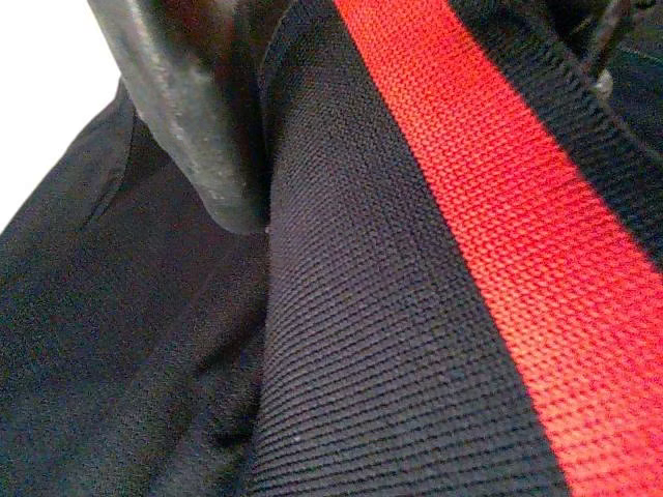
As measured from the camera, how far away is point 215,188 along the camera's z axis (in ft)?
0.22

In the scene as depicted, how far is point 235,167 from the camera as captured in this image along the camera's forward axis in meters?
0.06

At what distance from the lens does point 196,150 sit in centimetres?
6.2

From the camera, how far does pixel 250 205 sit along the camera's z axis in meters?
0.07

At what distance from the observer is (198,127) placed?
0.06 m
